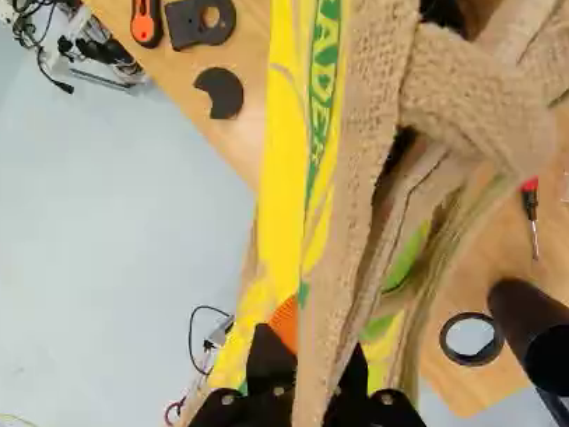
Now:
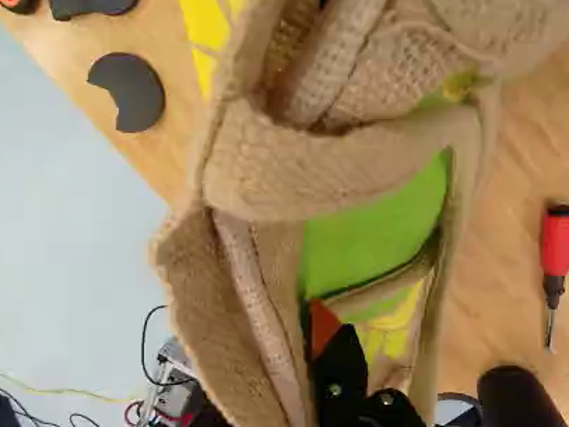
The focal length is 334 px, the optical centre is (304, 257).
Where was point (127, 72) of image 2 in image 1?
[220, 79]
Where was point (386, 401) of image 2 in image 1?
on the gripper
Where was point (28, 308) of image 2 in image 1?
[60, 345]
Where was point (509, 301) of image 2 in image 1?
[500, 222]
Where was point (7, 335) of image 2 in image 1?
[35, 375]
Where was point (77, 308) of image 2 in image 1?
[108, 342]
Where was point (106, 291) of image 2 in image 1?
[138, 322]
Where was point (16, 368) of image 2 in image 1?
[38, 412]
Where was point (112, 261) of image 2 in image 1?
[146, 291]
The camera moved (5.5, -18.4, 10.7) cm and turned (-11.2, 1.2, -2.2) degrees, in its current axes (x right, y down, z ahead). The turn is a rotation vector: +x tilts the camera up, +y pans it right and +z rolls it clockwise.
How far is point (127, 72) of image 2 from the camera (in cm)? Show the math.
Match in image 1: (220, 79)
Lens distortion: small
With the camera's turn undone = (220, 79) rotated by (11.2, -1.2, 2.2) degrees = (209, -21)
Parallax in y = -21 - 72 = -93 px
Pixels from centre = -21 - 257 = -278 px
Depth = (focal length * move down - pixels from centre * move ahead) / parallax = (334 * (-18.4) - (-278) * 10.7) / (-93) = (-6145.6 - (-2974.6)) / (-93) = -3171 / (-93) = 34.1 cm
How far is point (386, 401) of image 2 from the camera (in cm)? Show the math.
Match in image 1: it moves with the camera, so can't triangulate
Estimated depth ~ 12.4 cm
